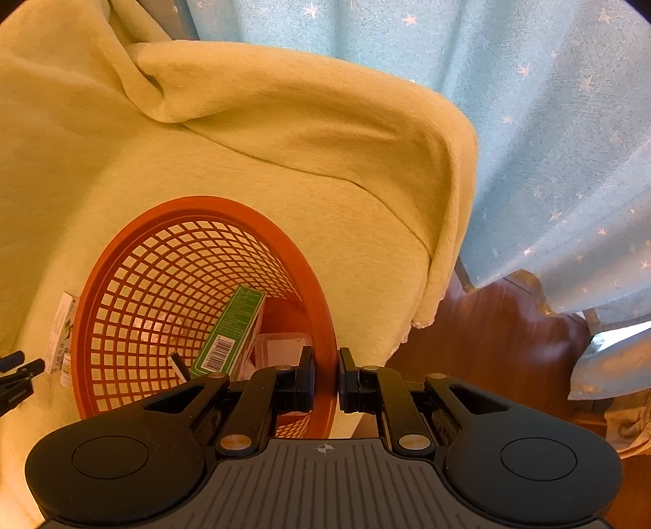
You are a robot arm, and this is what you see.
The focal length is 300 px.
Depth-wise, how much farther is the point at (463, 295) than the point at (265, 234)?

573 mm more distance.

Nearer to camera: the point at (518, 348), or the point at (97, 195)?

The point at (97, 195) is the nearer one.

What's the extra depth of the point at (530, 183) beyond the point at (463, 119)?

93 mm more distance.

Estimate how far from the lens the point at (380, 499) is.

It's 35 mm away.

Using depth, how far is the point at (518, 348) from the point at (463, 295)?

It comes to 246 mm.

